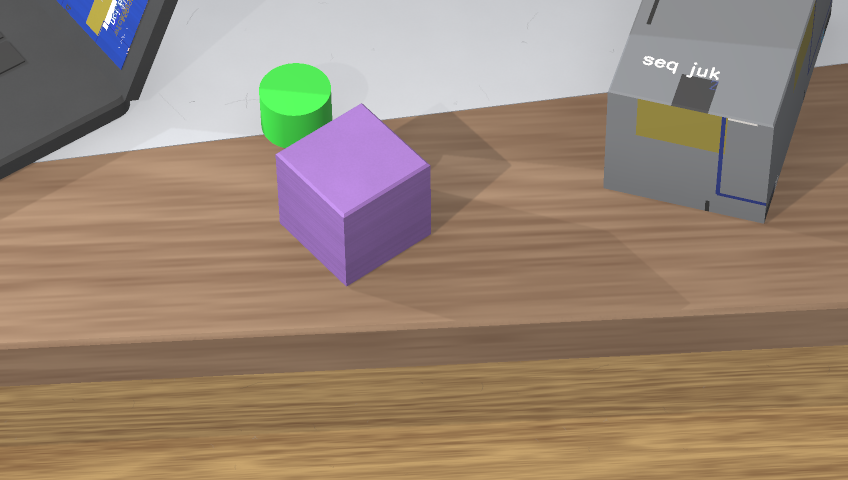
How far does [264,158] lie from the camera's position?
152.5cm

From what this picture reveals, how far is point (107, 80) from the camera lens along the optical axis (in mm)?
1540

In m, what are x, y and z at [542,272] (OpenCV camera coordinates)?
(0.052, 0.014, 1.480)

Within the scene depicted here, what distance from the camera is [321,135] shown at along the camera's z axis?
57.85 inches

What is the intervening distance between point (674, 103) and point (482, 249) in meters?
0.108

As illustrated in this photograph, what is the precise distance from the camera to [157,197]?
1.510 m

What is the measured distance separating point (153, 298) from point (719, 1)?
281 millimetres

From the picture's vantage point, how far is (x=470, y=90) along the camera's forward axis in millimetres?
1550

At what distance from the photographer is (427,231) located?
149.0 centimetres

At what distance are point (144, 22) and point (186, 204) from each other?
0.084m

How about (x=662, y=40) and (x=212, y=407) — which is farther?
(x=212, y=407)

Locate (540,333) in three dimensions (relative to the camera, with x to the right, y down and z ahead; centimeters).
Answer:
(5.0, 4.0, 146.9)

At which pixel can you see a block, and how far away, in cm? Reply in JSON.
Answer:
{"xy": [354, 194], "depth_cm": 144.7}

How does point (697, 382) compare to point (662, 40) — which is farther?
point (697, 382)

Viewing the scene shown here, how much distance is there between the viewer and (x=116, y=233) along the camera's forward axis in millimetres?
1497

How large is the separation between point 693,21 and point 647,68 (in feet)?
0.116

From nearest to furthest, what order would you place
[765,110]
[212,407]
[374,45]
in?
[765,110] → [374,45] → [212,407]

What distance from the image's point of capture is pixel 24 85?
5.047 feet
